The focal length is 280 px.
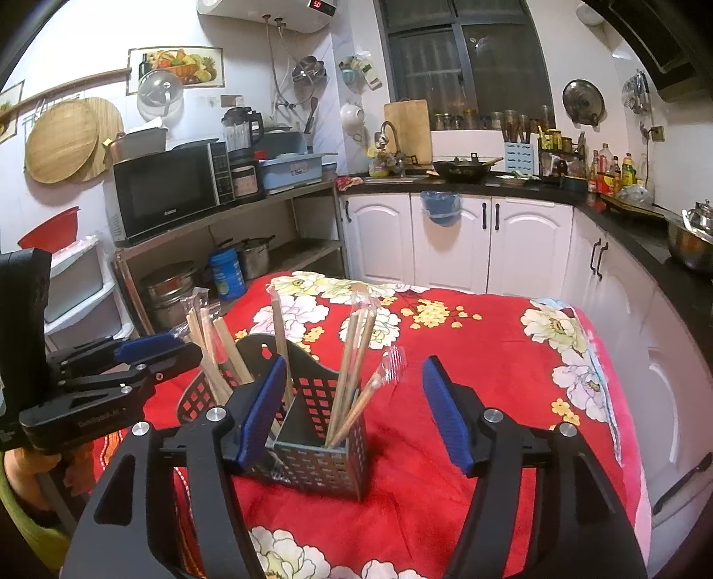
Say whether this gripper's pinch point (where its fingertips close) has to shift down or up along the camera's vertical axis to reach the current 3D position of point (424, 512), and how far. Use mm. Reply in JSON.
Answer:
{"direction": "down", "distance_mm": 172}

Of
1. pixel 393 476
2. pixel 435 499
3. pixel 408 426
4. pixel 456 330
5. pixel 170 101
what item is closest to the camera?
pixel 435 499

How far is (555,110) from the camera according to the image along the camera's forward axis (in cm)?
104.3

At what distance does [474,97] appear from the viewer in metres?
1.359

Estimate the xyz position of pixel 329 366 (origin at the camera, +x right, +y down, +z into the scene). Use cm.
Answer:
(-3.9, 11.4, 41.6)

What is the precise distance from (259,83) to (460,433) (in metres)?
1.857

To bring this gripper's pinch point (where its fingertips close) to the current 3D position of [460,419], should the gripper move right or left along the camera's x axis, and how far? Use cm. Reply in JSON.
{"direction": "right", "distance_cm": 3.2}

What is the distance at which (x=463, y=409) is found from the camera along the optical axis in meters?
0.078

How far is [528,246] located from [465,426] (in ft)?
4.285

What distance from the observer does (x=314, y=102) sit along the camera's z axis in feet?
4.955

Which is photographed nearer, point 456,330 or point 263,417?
point 263,417

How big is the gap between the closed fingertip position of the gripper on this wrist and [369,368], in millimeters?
275

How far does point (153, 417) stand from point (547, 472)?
49.5 cm

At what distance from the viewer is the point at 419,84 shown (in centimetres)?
155.4

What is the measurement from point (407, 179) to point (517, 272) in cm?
76.2

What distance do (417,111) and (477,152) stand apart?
489mm

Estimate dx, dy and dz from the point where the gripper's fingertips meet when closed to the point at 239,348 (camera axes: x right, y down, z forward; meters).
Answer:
(-0.113, 0.017, 0.116)

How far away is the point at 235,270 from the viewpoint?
1.020 meters

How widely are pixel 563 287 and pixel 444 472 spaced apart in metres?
1.250

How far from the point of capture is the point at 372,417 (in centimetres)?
31.1

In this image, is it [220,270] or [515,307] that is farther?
[220,270]

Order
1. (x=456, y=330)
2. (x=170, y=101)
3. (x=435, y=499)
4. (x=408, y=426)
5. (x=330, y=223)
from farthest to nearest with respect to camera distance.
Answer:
(x=330, y=223)
(x=170, y=101)
(x=456, y=330)
(x=408, y=426)
(x=435, y=499)

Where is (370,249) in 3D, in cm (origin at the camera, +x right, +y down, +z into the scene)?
(9.2, -25.2, 157.8)

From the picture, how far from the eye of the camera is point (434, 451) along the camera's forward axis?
253 millimetres

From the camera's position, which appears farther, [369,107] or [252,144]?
[369,107]

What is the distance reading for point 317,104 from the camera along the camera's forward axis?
1.538 metres

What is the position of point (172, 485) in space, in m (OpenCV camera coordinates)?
(-0.055, 0.059, 0.054)
